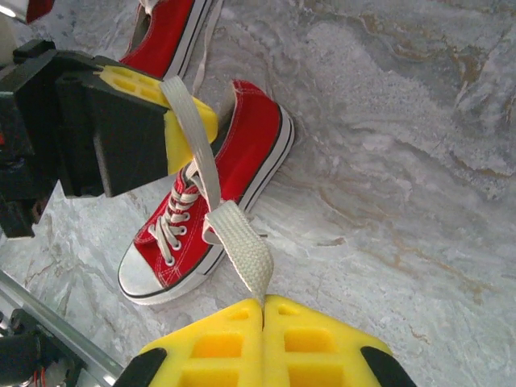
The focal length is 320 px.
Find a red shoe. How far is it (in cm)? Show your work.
Location: (165, 34)
Edges: (136, 20), (194, 42)
Apparent span = sqrt((194 - 136)^2 + (42 - 20)^2) = 62 px
True span ≈ 7.5 cm
Depth = focal length * true span / apparent span = 320 * 7.5 / 62 = 38.7 cm
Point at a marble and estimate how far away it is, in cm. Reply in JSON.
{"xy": [385, 214], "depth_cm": 24.7}
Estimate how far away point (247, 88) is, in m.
0.265
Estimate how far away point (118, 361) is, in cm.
36.2
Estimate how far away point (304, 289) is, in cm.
26.7
